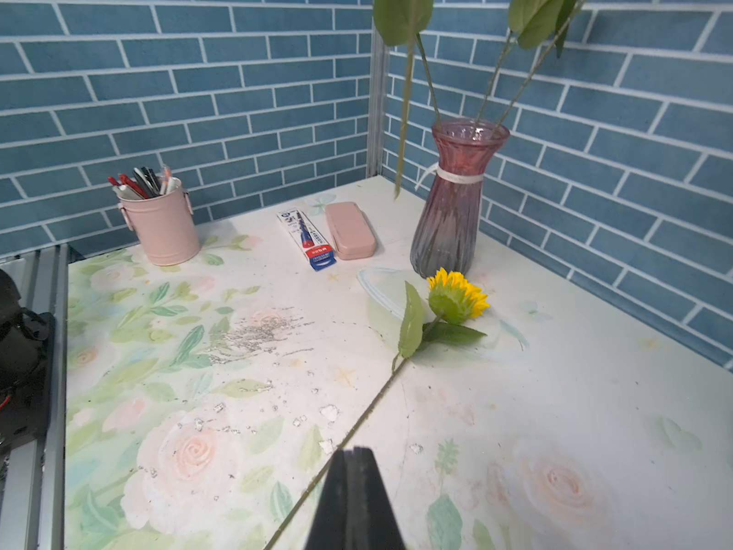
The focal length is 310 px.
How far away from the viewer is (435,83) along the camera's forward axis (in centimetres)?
66.3

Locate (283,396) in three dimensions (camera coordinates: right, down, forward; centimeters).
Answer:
(-9.9, 13.4, 35.6)

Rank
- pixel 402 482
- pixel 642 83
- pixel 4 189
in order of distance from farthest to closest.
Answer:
pixel 4 189
pixel 642 83
pixel 402 482

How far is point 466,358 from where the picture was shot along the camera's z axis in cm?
41.6

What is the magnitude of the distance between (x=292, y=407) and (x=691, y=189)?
558 mm

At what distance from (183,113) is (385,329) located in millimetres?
526

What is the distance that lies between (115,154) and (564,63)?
0.745 m

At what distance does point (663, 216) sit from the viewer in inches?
17.89

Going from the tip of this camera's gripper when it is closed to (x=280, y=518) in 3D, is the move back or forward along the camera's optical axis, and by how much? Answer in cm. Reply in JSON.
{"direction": "forward", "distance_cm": 17.4}

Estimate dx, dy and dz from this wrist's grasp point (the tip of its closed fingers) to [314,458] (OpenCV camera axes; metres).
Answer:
(-0.048, 0.121, 0.214)

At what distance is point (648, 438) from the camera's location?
352 millimetres

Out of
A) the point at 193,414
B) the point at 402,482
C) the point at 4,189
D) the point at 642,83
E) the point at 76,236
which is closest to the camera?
the point at 402,482

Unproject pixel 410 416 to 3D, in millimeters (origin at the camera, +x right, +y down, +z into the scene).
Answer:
(49, 150, 349)

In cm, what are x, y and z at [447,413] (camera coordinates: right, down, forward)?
(9.1, 14.8, 35.5)

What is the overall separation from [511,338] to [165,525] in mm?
445

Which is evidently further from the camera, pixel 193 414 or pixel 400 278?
pixel 400 278

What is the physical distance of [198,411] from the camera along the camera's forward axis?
0.334 metres

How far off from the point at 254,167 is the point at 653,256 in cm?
73.0

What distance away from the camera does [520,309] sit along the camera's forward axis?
495 mm

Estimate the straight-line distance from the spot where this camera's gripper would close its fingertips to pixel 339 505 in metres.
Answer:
0.025

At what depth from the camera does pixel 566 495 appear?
30.3 centimetres

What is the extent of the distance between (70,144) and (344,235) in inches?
18.90

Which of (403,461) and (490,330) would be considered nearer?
(403,461)

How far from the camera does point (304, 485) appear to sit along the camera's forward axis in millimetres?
288

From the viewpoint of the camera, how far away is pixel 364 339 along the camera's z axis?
427 mm

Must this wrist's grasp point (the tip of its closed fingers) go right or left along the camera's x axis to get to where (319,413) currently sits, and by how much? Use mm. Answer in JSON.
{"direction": "left", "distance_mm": 48}

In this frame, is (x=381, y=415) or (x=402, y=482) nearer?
(x=402, y=482)
